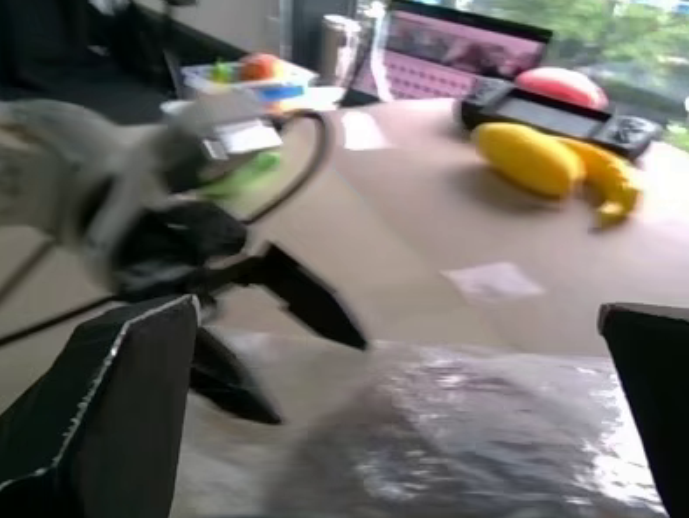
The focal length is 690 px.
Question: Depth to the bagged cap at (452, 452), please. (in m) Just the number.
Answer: 0.257

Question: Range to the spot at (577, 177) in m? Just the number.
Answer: 0.653

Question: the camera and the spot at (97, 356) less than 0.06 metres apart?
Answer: no

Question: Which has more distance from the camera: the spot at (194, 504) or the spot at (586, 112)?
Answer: spot at (586, 112)

